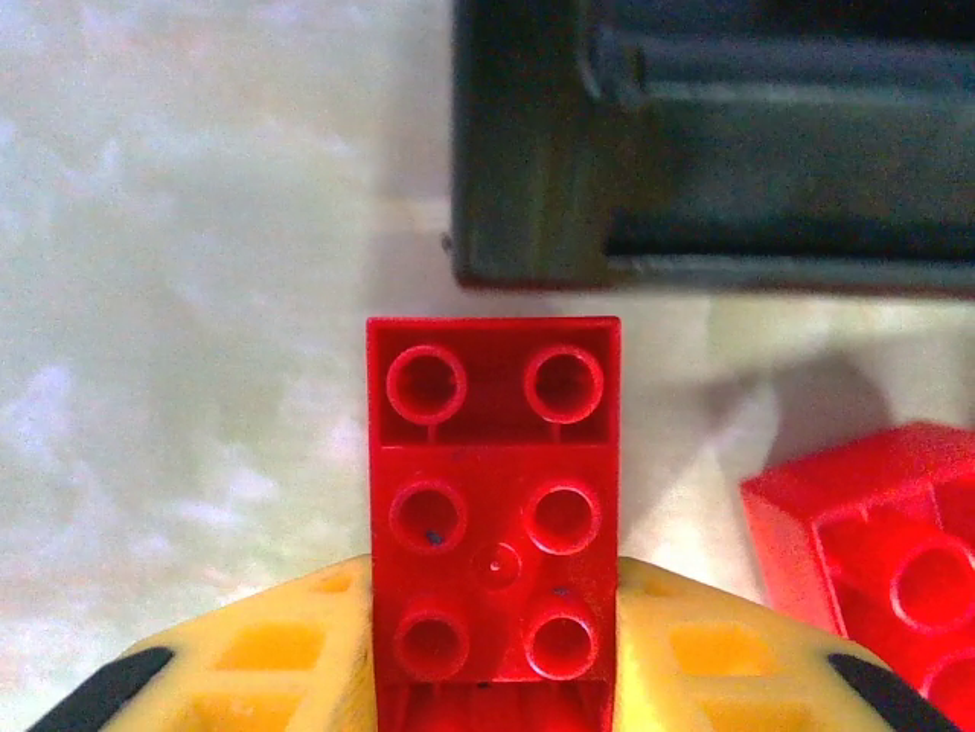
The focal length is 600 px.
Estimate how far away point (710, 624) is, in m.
0.069
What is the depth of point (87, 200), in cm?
8.9
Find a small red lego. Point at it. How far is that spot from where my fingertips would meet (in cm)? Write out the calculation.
Where the fingertips would meet: pixel (494, 552), depth: about 9.5 cm
Small red lego: pixel (495, 410), depth: about 7.4 cm
Forward = object depth - fingertip depth = 7.4 - 9.5 = -2.1 cm
Right of the fingertips: about 0.0 cm
Down from the fingertips: about -2.4 cm
Distance = sqrt(forward^2 + right^2 + down^2) = sqrt((-2.1)^2 + 0.0^2 + (-2.4)^2) = 3.2 cm
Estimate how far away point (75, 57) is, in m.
0.087
